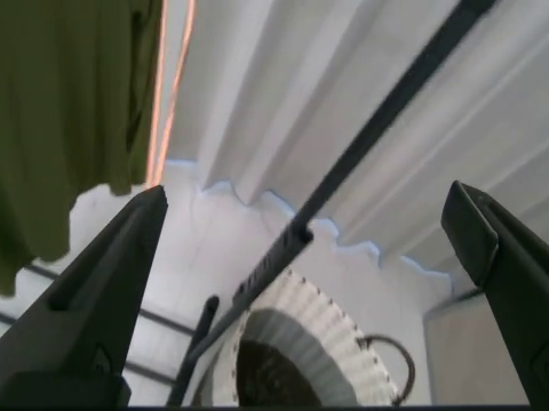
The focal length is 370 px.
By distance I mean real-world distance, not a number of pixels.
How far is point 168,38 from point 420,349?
139.6 centimetres

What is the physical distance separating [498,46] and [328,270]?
89.9cm

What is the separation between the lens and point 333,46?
3.003 ft

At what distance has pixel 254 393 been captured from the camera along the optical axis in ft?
3.267

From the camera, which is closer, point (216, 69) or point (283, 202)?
point (216, 69)

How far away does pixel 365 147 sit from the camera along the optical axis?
0.375m

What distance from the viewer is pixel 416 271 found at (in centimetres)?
162.7

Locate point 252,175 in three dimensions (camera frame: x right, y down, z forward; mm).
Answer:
(-80, -108, 1301)

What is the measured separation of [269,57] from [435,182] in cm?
66.4

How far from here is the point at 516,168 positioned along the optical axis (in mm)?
1071

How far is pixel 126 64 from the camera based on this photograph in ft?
1.707

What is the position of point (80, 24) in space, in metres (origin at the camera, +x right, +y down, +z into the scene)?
(-0.232, -0.217, 0.438)

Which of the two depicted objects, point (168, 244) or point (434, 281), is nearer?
point (168, 244)

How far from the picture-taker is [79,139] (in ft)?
1.854

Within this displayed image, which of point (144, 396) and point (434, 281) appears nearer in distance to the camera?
point (144, 396)

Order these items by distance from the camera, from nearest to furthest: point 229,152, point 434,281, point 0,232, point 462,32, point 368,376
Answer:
point 462,32 → point 0,232 → point 368,376 → point 229,152 → point 434,281

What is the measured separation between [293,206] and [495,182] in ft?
2.298

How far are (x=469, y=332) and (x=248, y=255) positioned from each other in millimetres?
839

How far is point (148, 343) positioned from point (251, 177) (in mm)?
620

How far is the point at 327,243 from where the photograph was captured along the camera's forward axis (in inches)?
58.39

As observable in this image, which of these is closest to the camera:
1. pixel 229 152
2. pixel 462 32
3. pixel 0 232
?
pixel 462 32

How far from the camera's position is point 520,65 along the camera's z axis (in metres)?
0.843

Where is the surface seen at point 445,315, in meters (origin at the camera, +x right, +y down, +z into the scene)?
(0.673, 0.434, 1.443)
